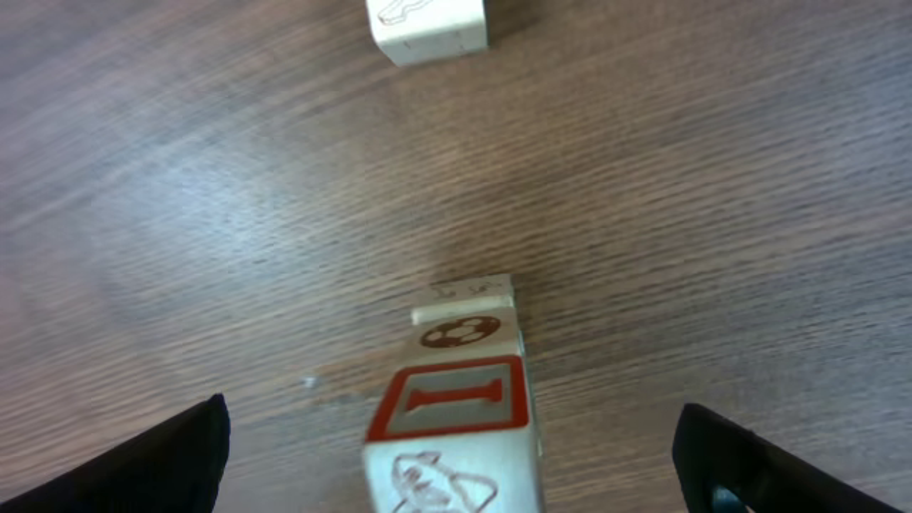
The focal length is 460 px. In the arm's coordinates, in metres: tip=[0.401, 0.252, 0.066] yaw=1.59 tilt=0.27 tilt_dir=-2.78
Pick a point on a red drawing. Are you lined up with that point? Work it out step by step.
Red drawing: pixel (438, 490)
Going straight down, the gripper lands at: (450, 424)
Error right in the picture ≈ -0.001 m
Error up in the picture ≈ -0.002 m
Picture right, in the arm's axes = (cos(yaw), sin(yaw)) = (cos(1.59), sin(1.59)) = (-0.019, 1.000)
Picture up, in the arm's axes = (-sin(yaw), cos(yaw)) = (-1.000, -0.019)
Move = error right · picture right + error up · picture up = -0.001 · (-0.019, 1.000) + (-0.002) · (-1.000, -0.019) = (0.002, -0.001) m
Target = tip + move = (0.401, 0.252) + (0.002, -0.001) = (0.403, 0.251) m
Length of the move = √(0.002² + (-0.001)²) = 0.002 m
Lined up (within 0.02 m)? 0.002 < 0.02, so yes
